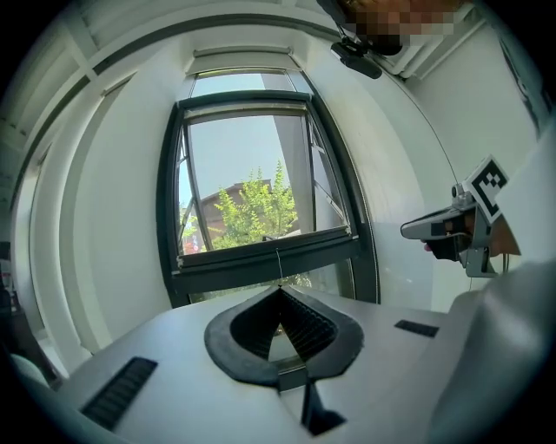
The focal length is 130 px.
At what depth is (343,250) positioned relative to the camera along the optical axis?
0.480 m

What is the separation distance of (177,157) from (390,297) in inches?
41.28

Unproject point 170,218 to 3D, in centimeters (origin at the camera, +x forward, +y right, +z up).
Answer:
(37.7, -37.3, 1.2)

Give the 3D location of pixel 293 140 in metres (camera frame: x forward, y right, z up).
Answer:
(0.690, 0.080, 0.468)

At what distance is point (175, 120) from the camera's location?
1.366ft

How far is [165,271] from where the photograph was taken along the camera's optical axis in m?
0.332

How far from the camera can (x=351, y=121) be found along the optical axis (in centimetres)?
43.7

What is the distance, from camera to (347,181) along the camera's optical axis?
20.02 inches

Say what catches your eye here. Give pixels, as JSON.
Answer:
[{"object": "thin pull cord", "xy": [279, 264]}]

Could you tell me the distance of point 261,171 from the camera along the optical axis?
2.202ft

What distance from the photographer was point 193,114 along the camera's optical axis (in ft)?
1.658

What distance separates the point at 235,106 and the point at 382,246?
0.950 m

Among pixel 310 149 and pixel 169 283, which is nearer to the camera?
pixel 169 283

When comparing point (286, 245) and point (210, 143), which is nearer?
point (286, 245)

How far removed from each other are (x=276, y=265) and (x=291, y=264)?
0.168ft

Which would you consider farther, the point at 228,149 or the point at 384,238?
the point at 228,149

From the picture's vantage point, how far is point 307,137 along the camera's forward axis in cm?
66.6

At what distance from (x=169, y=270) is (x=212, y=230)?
315 millimetres
